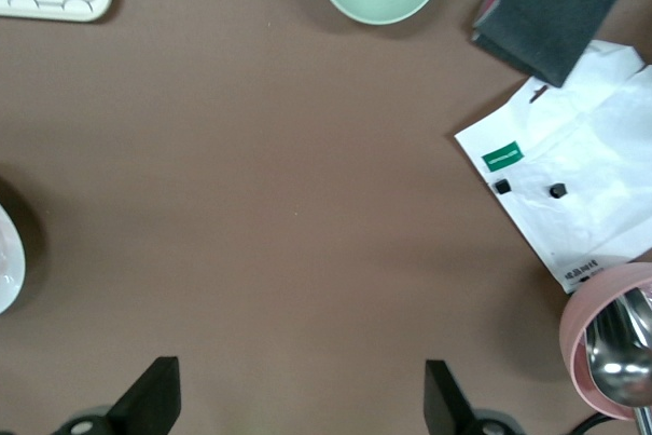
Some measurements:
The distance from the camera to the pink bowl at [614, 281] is 46 centimetres.
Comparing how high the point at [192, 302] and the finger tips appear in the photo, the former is higher.
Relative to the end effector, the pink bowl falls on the right.
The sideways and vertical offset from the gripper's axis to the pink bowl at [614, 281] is 33 centimetres to the right and 5 centimetres down.
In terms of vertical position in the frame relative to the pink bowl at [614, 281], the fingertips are further down.
